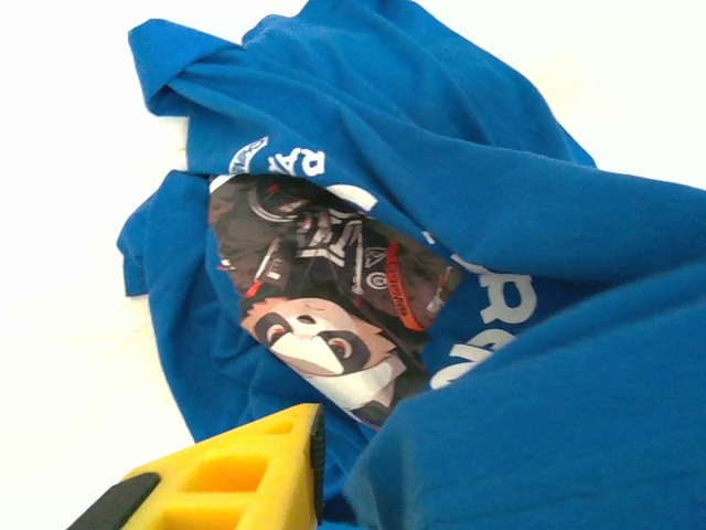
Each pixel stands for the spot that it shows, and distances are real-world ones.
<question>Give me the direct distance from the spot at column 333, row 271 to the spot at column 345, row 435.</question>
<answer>8.3 cm.</answer>
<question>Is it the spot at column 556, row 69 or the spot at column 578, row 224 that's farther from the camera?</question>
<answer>The spot at column 556, row 69.</answer>
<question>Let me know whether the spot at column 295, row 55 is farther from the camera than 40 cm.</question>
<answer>Nope.</answer>
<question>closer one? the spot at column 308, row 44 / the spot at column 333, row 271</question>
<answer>The spot at column 333, row 271.</answer>
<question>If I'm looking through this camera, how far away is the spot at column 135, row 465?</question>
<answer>22.9 cm.</answer>
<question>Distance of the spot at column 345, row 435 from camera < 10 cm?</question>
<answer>Nope.</answer>
